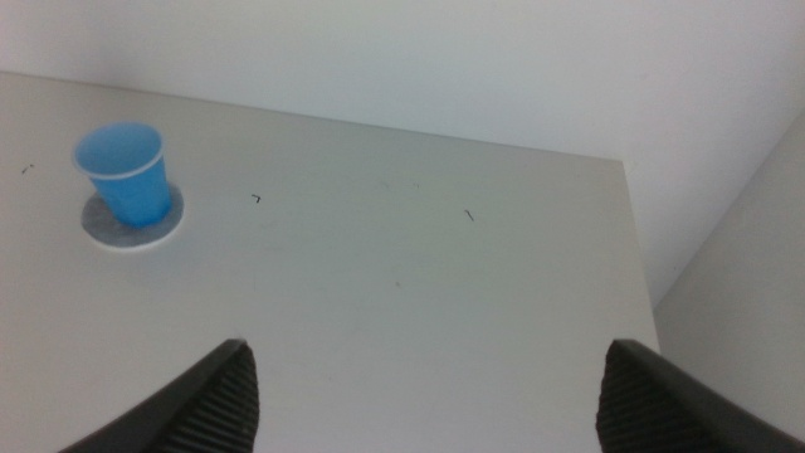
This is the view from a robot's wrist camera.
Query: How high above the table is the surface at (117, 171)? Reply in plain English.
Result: Relative to the table, the height of the surface at (117, 171) is 68 millimetres.
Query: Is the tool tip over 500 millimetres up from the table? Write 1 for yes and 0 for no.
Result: 0
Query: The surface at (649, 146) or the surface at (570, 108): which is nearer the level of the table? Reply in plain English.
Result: The one that's lower is the surface at (649, 146).
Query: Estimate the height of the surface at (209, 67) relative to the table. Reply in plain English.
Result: Measured up from the table, the surface at (209, 67) is at 47 millimetres.
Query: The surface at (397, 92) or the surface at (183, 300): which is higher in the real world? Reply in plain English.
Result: The one that's higher is the surface at (397, 92).
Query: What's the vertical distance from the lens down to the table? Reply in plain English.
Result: The camera is 407 millimetres above the table.
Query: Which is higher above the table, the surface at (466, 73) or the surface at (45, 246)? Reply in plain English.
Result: Of the surface at (466, 73) and the surface at (45, 246), the surface at (466, 73) is higher.
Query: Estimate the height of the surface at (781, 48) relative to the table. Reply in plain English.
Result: Measured up from the table, the surface at (781, 48) is at 155 millimetres.
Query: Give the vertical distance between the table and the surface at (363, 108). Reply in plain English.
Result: Measured up from the table, the surface at (363, 108) is at 22 millimetres.
